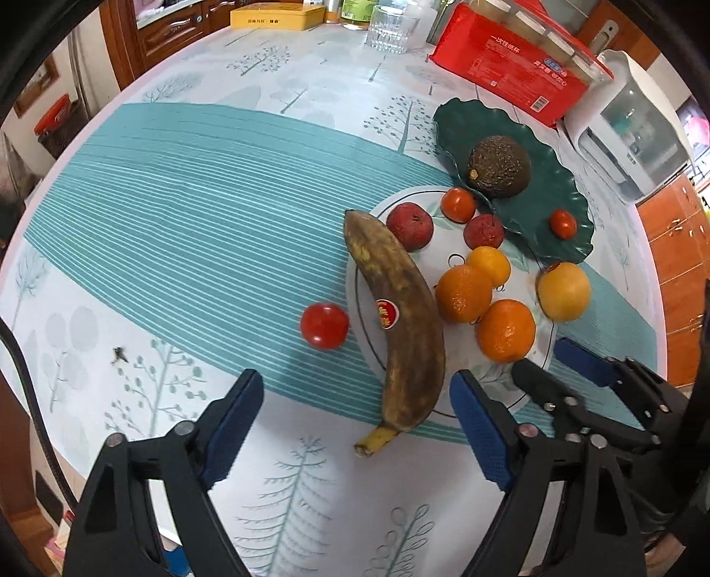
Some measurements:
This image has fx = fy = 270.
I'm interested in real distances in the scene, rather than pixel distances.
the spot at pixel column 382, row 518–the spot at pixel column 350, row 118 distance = 0.35 m
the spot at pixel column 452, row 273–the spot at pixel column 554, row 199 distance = 0.24 m
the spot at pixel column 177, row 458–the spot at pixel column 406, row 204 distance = 0.19 m
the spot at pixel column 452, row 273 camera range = 0.17 m
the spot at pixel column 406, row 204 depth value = 0.18 m
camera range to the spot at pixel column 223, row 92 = 0.23 m
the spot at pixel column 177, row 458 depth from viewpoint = 0.06 m
